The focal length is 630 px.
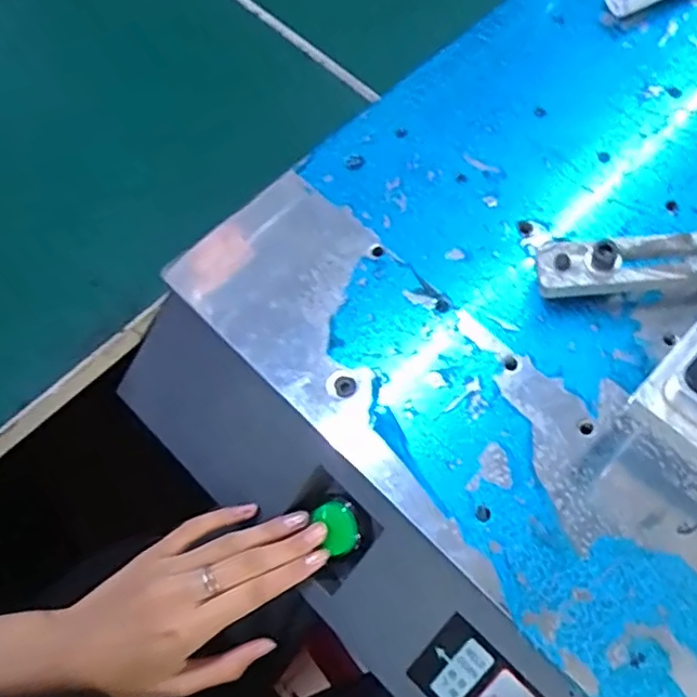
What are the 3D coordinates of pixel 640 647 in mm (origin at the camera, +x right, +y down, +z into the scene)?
(151, 155, 290)

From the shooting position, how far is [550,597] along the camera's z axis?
31.1 cm

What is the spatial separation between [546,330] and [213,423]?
276 millimetres

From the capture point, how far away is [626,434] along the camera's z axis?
341mm

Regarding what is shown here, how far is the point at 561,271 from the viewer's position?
369 millimetres

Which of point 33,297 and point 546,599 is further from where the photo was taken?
point 33,297

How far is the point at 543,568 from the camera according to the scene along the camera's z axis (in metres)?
0.319

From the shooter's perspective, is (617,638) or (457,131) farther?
(457,131)

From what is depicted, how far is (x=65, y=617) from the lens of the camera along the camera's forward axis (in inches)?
15.74

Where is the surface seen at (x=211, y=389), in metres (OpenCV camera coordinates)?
(-0.100, 0.035, 0.519)

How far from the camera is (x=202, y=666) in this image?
0.392 m

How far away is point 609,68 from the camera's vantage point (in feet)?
1.512

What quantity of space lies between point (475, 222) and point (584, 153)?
0.096 m

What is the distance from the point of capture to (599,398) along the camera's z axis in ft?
1.158

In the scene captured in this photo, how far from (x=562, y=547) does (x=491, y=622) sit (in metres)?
0.061

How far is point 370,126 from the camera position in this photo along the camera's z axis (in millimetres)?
481

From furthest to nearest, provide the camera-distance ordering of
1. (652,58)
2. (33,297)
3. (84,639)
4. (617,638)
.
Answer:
(33,297)
(652,58)
(84,639)
(617,638)

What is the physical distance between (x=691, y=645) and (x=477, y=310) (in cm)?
23.0

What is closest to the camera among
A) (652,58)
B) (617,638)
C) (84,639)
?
(617,638)

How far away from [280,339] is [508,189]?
18.2 cm

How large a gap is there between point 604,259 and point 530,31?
8.85 inches

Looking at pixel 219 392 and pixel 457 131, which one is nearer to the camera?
pixel 457 131

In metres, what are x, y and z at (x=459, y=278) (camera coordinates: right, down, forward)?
(0.075, -0.044, 0.410)
